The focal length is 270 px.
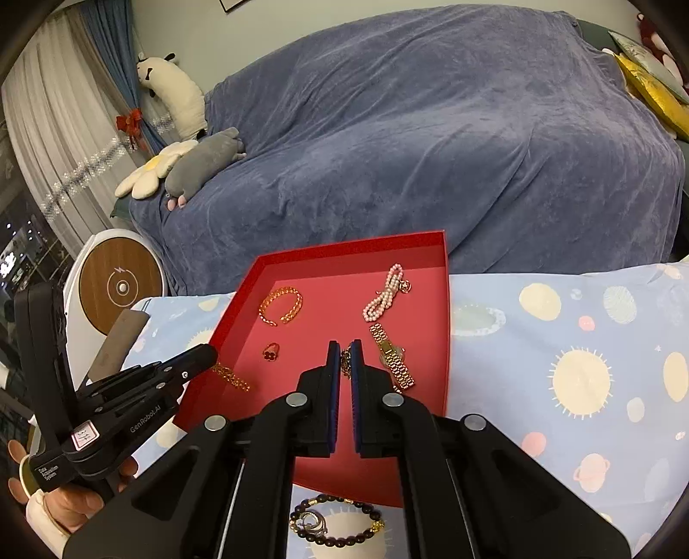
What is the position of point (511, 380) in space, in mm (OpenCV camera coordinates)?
(137, 83, 174)

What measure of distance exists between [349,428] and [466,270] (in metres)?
0.576

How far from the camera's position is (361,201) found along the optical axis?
669mm

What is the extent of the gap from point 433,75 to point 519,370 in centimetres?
97.4

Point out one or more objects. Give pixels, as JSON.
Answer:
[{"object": "gold chain", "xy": [230, 375]}, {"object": "pearl strand", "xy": [383, 293]}, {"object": "brown case", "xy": [116, 344]}, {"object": "red tray", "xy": [443, 344]}, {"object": "gold ring", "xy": [272, 352]}, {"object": "dark bead bracelet", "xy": [339, 522]}]

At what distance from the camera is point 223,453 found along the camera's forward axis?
0.187 ft

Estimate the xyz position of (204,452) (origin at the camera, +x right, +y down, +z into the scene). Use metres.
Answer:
(-0.038, 0.047, 0.053)

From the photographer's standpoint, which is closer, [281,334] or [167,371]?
[167,371]

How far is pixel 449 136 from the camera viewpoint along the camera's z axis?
550 millimetres

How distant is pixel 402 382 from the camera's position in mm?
205

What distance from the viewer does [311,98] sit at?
35.05 inches

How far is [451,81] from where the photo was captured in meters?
0.686

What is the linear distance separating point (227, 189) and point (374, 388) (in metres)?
0.928

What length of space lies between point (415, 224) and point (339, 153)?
28.5 centimetres

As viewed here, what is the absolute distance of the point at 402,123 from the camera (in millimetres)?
684

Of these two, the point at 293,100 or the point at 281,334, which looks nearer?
the point at 281,334

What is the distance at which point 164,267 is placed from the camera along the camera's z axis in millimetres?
1062

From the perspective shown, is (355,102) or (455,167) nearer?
(455,167)
